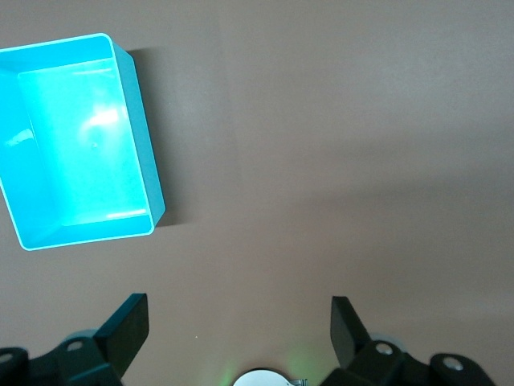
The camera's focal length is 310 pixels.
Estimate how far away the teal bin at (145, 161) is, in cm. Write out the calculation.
Actual size: about 33.0 cm
Opposite edges: (57, 40), (90, 241)
Size in the image = sqrt((90 - 57)^2 + (241 - 40)^2) = 204 px
Depth = focal length * actual size / size in the image = 310 * 33.0 / 204 = 50.1 cm
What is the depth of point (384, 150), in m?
0.59
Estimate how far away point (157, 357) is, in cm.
71.3
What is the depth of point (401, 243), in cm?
63.7
